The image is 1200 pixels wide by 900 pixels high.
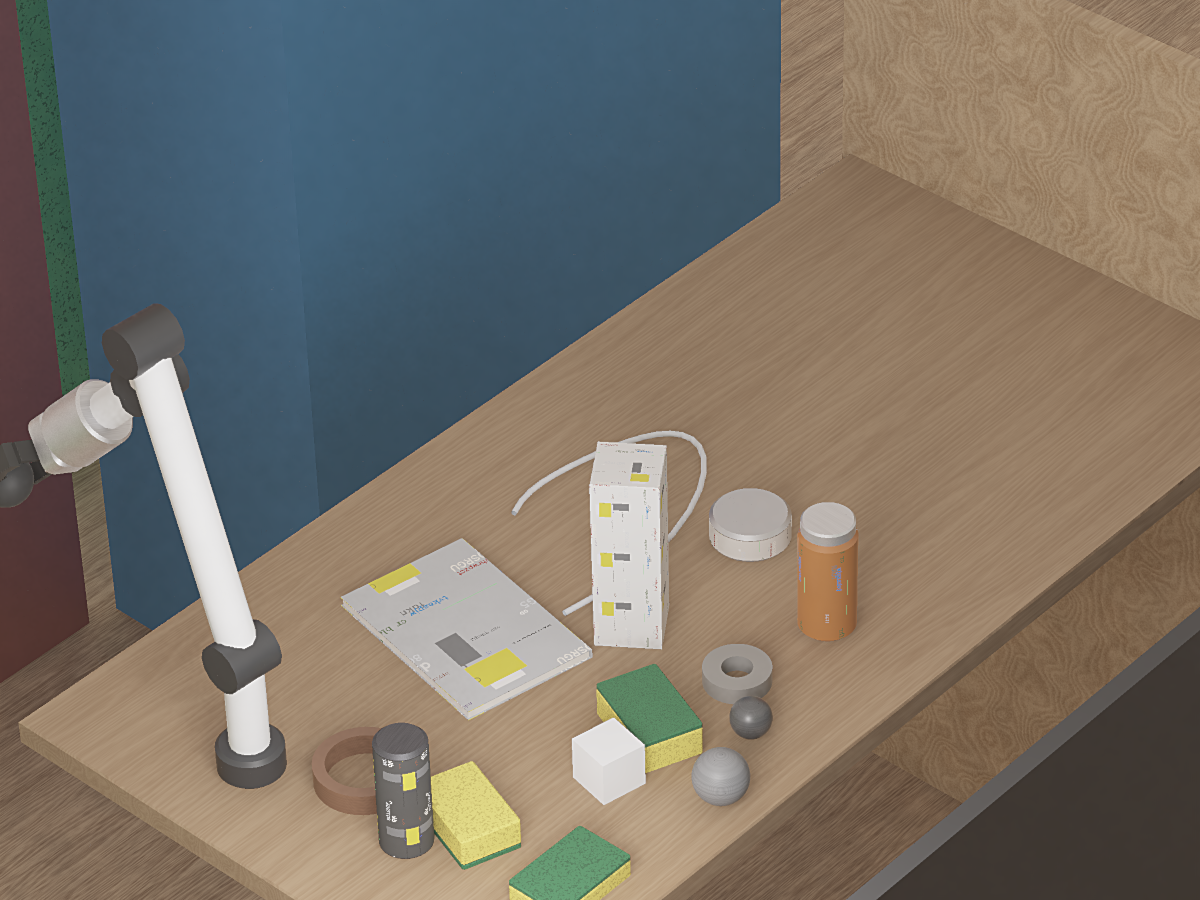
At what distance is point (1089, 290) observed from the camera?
5.097m

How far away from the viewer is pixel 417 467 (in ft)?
16.003

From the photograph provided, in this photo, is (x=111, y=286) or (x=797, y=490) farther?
(x=111, y=286)

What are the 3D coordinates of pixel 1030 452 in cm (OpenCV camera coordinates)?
(45.3, 0.3, 487.5)

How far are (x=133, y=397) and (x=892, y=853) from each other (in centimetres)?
158.3

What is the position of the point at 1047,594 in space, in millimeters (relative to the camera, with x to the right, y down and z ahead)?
(455, 147, 4704)

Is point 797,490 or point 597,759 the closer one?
point 597,759

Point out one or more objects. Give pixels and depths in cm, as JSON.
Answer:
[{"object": "can", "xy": [750, 525], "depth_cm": 473.5}]

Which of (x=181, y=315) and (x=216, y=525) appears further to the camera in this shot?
(x=181, y=315)

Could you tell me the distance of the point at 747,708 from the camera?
4.505 m

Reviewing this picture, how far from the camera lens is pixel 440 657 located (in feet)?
15.156

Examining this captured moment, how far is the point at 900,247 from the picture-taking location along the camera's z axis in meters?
5.168

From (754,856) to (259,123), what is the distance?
1.116 meters

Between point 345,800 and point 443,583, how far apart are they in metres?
0.340

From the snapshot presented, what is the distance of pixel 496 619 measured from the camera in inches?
183.60

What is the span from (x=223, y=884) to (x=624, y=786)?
4.342ft

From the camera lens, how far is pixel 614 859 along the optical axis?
4363mm

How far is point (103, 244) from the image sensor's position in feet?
18.631
